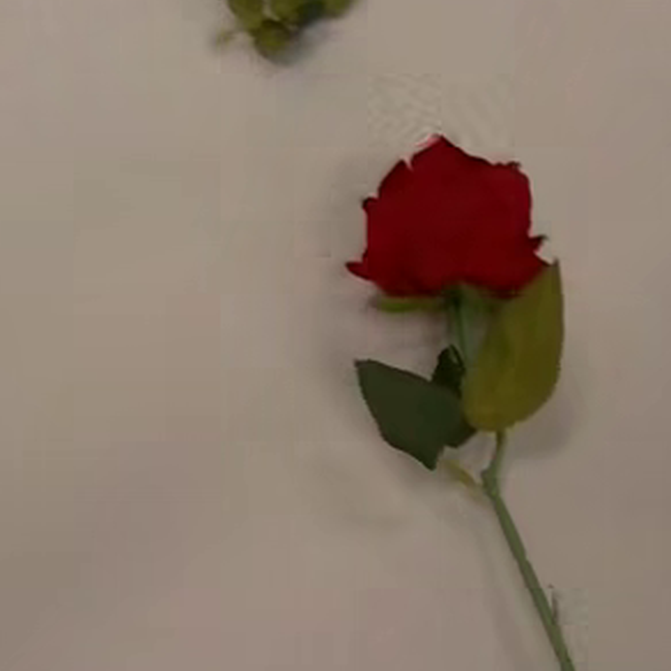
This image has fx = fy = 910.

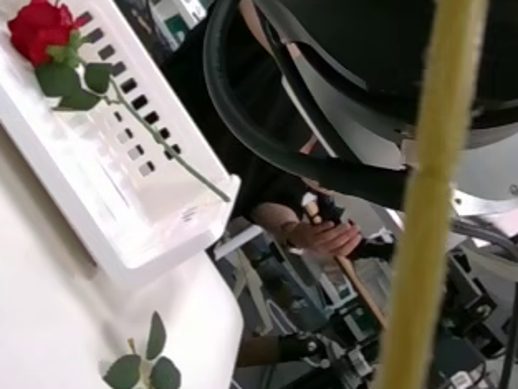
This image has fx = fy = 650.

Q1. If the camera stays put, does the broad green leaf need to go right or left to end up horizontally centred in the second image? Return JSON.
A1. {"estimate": "right"}

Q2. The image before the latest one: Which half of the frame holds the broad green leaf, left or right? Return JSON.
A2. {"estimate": "right"}

